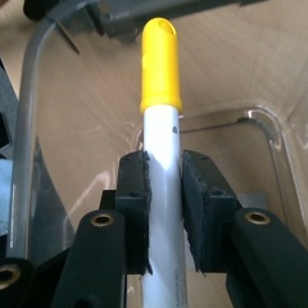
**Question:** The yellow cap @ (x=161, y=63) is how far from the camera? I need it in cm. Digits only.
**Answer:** 10.2

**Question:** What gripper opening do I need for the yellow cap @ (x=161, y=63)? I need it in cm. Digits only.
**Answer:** 1.5

